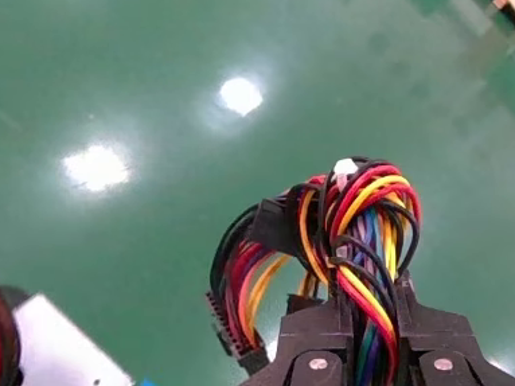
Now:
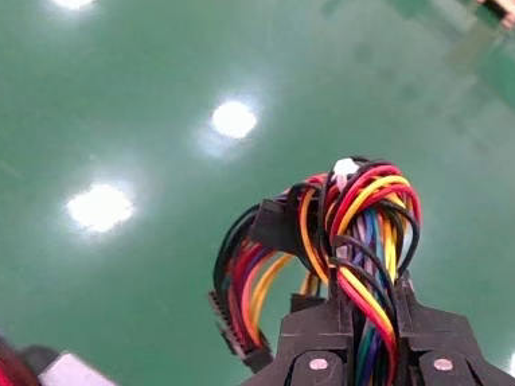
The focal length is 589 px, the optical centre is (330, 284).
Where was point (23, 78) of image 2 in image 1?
[31, 29]
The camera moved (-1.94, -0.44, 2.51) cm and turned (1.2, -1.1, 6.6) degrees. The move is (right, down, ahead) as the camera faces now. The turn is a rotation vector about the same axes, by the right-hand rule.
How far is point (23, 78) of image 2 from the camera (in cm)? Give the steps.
Same point in image 1: (31, 29)
Lens distortion: small
Corrected for the turn = (31, 29) rotated by (-1.2, 1.1, -6.6) degrees = (21, 81)
Disparity in y = 81 - 78 = 3 px, too small to triangulate
Estimated depth ~ 168.7 cm
